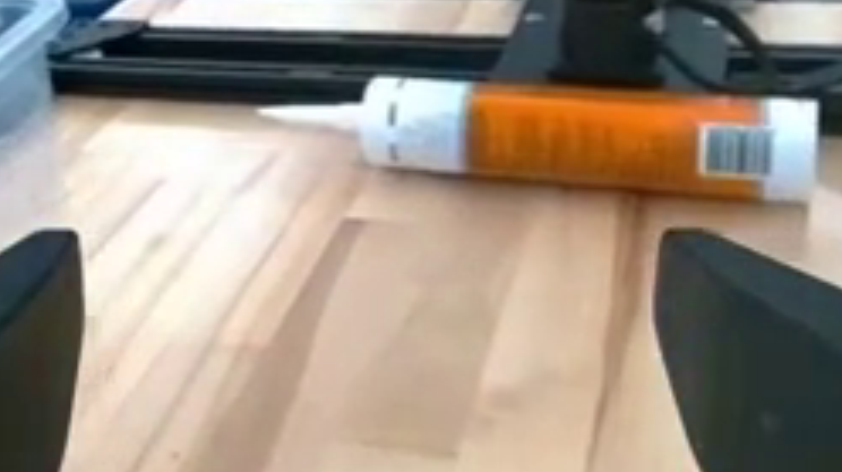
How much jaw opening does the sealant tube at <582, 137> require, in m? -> 0.046 m.
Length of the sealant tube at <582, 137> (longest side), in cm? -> 28.0 cm.
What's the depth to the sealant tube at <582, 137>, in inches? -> 21.0 in.
